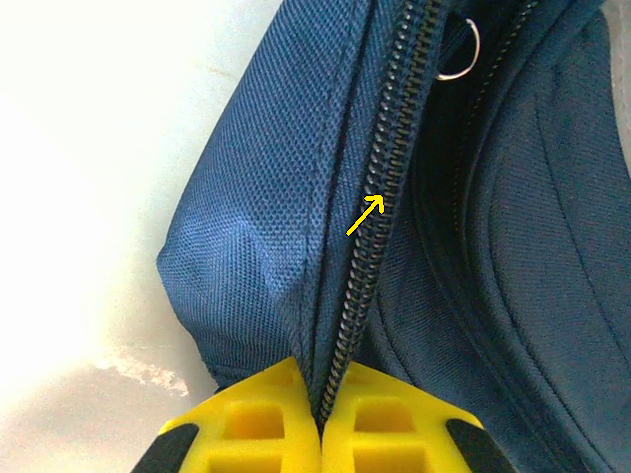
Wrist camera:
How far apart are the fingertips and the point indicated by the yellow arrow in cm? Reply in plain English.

The distance separating the point indicated by the yellow arrow from the fingertips is 5 cm.

